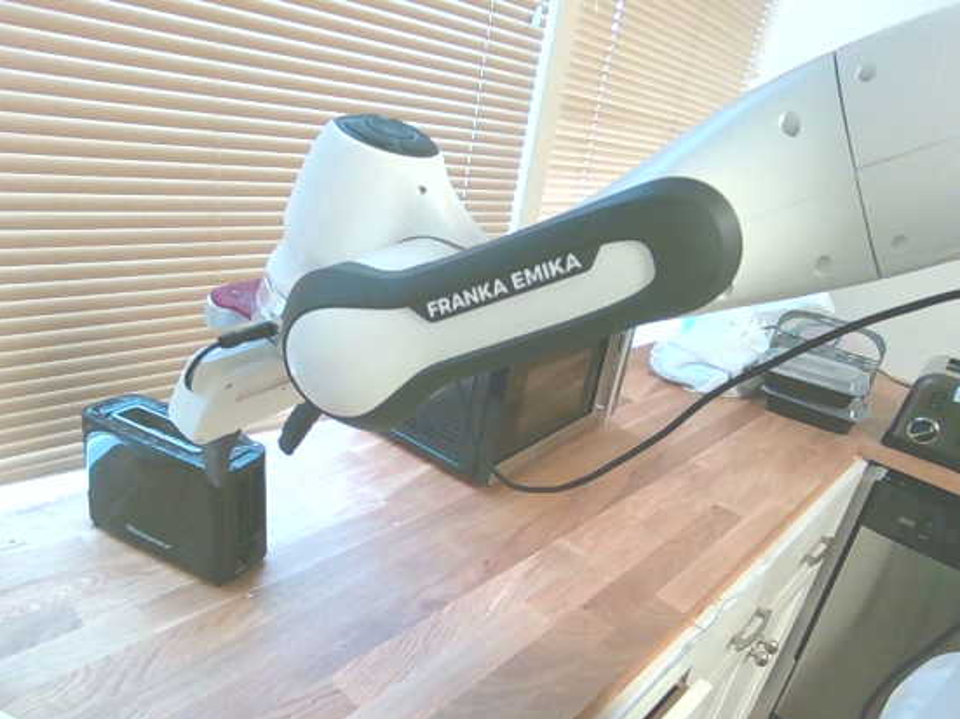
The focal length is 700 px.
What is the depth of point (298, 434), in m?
0.668
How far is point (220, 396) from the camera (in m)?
0.498
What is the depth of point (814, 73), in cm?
31.0
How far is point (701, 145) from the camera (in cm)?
31.9
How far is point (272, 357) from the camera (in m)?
0.517
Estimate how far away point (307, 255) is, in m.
0.465
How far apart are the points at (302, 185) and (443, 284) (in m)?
0.164
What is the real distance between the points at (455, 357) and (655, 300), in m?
0.105
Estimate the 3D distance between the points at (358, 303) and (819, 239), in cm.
22.5
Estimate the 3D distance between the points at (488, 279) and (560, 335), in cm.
4.4
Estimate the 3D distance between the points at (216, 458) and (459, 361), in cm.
31.5
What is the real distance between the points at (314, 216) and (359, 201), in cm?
3.5
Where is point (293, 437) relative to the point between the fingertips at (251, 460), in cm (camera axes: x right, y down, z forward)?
3.5, -2.1, 1.8
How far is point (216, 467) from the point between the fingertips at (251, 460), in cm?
6.1
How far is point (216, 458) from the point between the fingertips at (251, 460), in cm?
6.9
